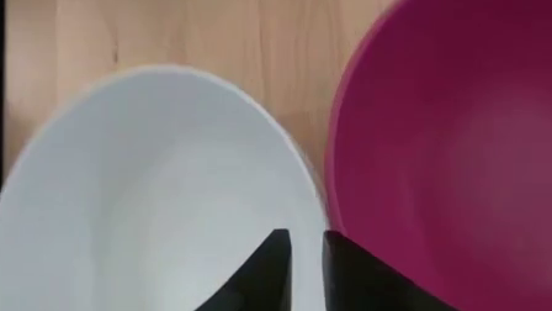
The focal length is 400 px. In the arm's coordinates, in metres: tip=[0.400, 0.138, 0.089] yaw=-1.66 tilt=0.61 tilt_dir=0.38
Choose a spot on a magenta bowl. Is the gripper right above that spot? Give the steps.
Magenta bowl: pixel (499, 146)
Where the gripper would land: (350, 252)
Offset right in the image ≈ 0.068 m
Offset up in the image ≈ 0.047 m
Image right, in the arm's axes = (cos(yaw), sin(yaw)) = (cos(-1.66), sin(-1.66)) = (-0.089, -0.996)
Image up, in the arm's axes = (-sin(yaw), cos(yaw)) = (0.996, -0.089)
Move = offset right · image right + offset up · image up = 0.068 · (-0.089, -0.996) + 0.047 · (0.996, -0.089) = (0.041, -0.072) m
Goal = tip + move = (0.400, 0.138) + (0.041, -0.072) = (0.441, 0.066) m
Distance to move = √(0.041² + (-0.072)²) = 0.083 m
Lined up (within 0.02 m)? 0.083 ≥ 0.02, so no
